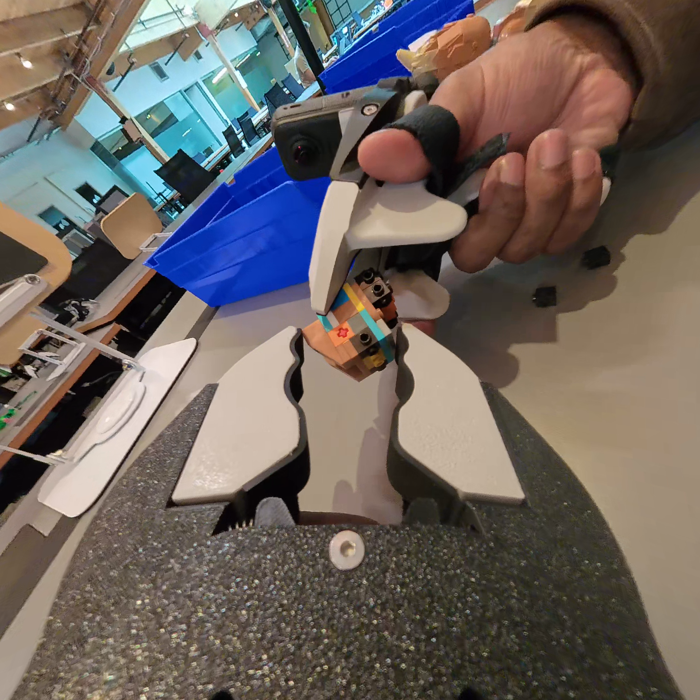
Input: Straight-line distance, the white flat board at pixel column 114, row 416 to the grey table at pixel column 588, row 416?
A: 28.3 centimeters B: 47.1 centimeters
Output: B
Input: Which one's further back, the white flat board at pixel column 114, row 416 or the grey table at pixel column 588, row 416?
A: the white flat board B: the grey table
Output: A
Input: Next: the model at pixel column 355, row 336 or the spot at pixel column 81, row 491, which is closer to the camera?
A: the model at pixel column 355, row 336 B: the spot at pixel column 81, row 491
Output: A
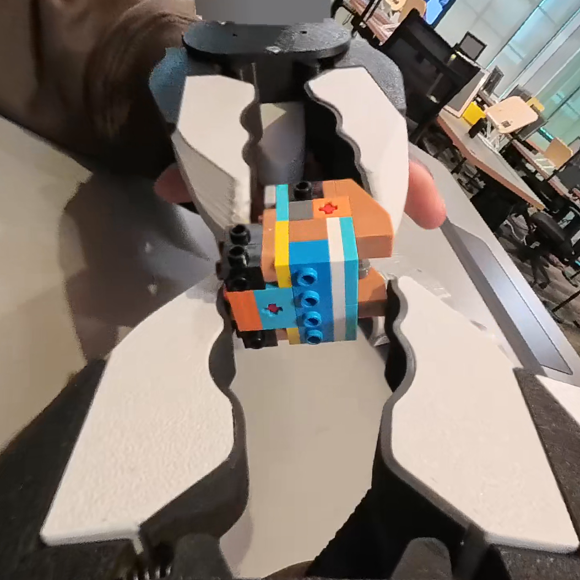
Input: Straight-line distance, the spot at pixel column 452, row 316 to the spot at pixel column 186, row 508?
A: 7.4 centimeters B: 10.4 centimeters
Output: A
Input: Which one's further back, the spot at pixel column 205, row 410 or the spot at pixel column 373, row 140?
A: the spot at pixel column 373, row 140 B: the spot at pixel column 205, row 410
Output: A
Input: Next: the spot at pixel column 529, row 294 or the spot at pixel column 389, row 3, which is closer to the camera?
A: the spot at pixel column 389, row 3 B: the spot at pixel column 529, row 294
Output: B
